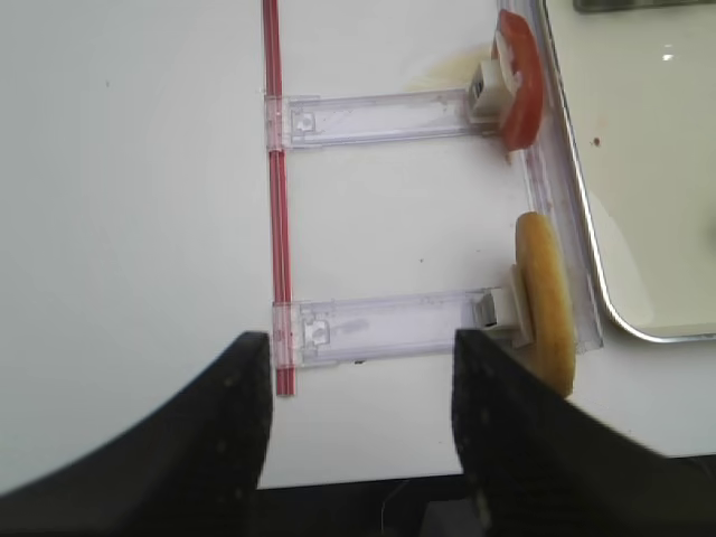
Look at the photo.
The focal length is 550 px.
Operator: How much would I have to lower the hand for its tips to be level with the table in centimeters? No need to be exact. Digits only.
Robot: 21
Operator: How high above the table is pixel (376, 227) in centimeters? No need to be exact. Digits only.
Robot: 0
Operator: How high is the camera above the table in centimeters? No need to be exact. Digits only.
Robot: 33
